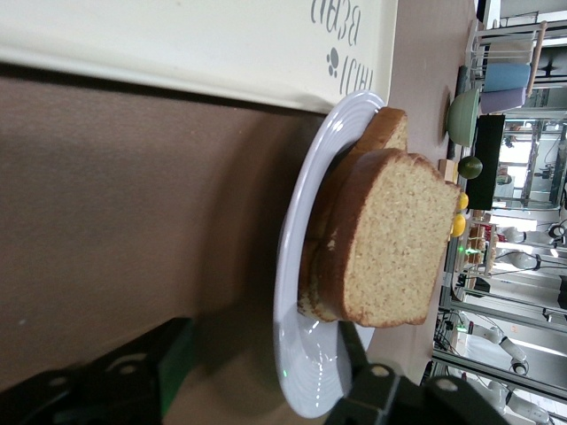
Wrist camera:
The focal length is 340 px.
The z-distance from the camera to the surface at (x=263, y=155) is eighteen centimetres.
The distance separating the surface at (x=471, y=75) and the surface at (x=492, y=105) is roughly eleven centimetres.
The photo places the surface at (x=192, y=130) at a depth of fourteen centimetres.
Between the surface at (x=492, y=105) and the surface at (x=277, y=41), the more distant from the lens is the surface at (x=492, y=105).
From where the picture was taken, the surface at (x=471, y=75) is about ninety-nine centimetres away.
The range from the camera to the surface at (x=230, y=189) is seventeen centimetres.
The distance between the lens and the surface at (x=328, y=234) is eighteen centimetres.
